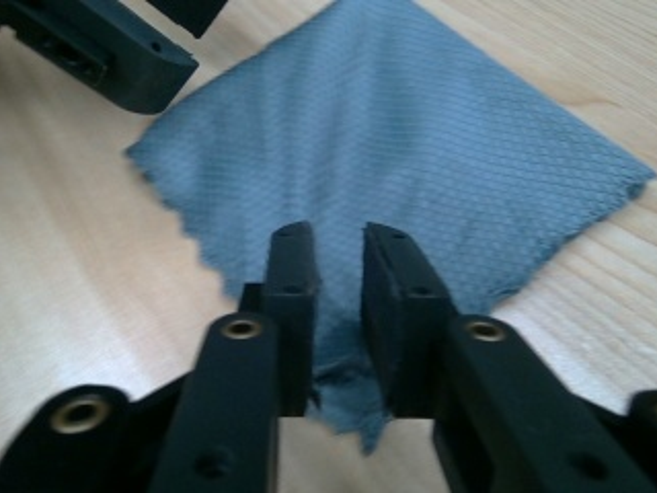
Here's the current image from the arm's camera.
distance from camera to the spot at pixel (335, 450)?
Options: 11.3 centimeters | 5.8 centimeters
11.3 centimeters
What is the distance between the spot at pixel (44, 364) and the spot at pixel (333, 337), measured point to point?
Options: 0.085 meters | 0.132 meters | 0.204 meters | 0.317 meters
0.085 meters
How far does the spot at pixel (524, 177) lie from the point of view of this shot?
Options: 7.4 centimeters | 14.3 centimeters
14.3 centimeters
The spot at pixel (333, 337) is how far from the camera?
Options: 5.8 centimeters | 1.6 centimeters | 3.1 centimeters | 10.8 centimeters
10.8 centimeters
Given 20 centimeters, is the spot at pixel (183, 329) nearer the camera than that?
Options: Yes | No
Yes
